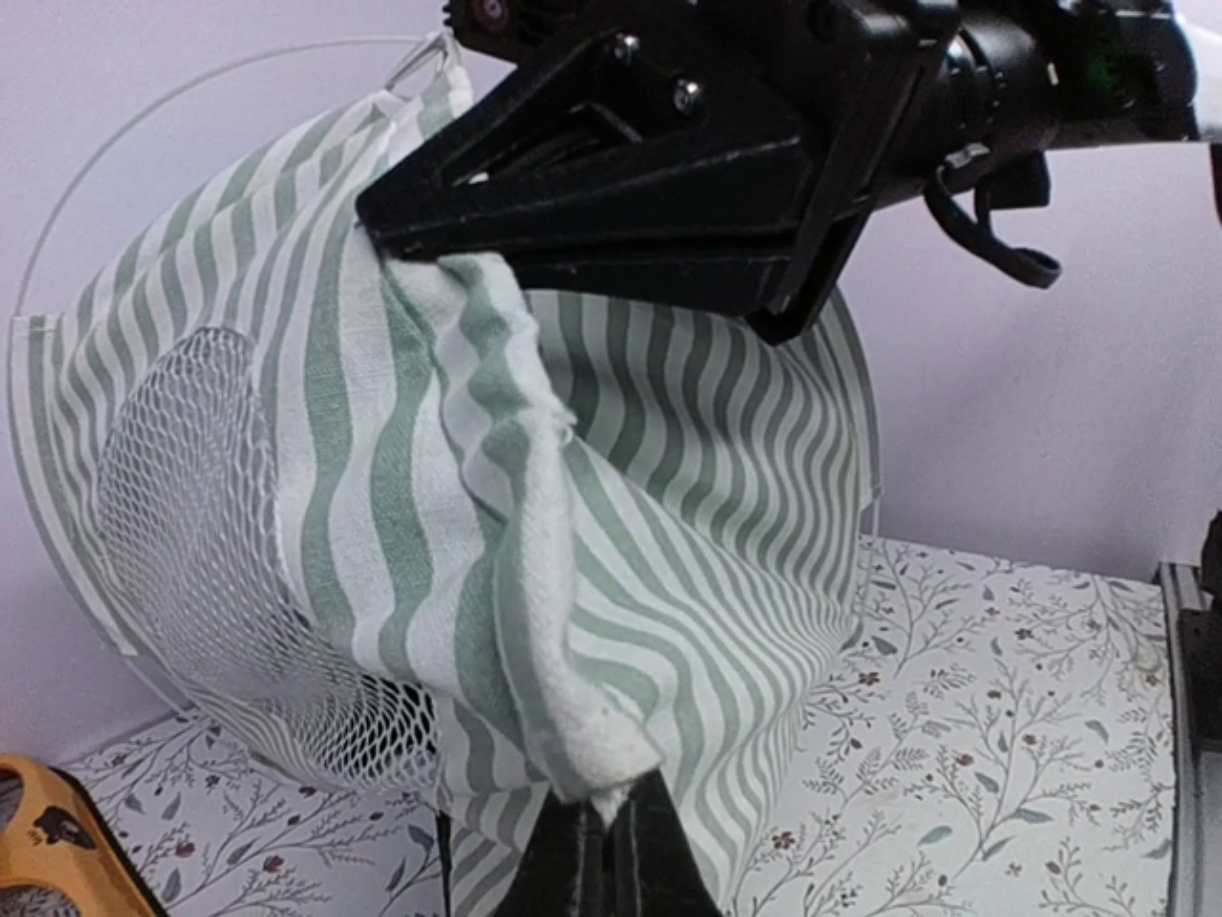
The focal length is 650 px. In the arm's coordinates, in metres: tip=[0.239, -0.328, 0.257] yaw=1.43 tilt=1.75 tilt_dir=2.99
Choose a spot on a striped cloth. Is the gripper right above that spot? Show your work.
Striped cloth: at (562, 511)
Where the gripper would land: (607, 779)
Offset right in the image ≈ -0.003 m
Offset up in the image ≈ 0.010 m
Image right, in the arm's axes = (cos(yaw), sin(yaw)) = (cos(1.43), sin(1.43)) = (0.140, 0.990)
Image up, in the arm's axes = (-sin(yaw), cos(yaw)) = (-0.990, 0.140)
Move = offset right · image right + offset up · image up = -0.003 · (0.140, 0.990) + 0.010 · (-0.990, 0.140) = (-0.010, -0.002) m
Goal = tip + move = (0.239, -0.328) + (-0.010, -0.002) = (0.229, -0.330) m
Length of the move = √((-0.010)² + (-0.002)²) = 0.010 m
Lined up (within 0.02 m)? 0.010 < 0.02, so yes
